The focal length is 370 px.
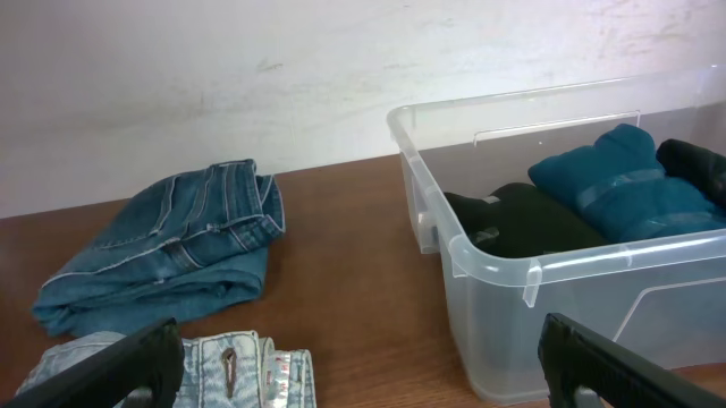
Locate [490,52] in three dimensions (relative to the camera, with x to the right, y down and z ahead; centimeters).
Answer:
(19.9, -24.0, 57.7)

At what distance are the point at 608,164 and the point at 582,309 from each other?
0.699ft

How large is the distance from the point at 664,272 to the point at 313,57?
493 mm

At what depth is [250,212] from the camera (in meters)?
0.399

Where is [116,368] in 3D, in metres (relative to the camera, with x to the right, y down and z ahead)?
(-0.048, 0.032, 0.071)

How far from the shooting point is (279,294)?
1.196ft

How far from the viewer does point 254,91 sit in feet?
1.813

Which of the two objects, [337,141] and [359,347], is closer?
[359,347]

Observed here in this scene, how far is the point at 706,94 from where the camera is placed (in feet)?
1.346

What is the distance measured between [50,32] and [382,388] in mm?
605

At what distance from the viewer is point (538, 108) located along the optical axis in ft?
1.310

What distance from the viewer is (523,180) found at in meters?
0.443

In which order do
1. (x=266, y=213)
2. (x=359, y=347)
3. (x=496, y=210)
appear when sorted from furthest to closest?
(x=266, y=213), (x=496, y=210), (x=359, y=347)

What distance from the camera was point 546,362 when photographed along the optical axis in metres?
0.092

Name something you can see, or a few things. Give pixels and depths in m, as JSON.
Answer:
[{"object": "container", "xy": [533, 272], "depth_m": 0.165}]

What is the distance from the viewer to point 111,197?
23.59 inches

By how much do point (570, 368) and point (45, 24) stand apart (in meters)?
0.672

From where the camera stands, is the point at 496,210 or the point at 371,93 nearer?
the point at 496,210
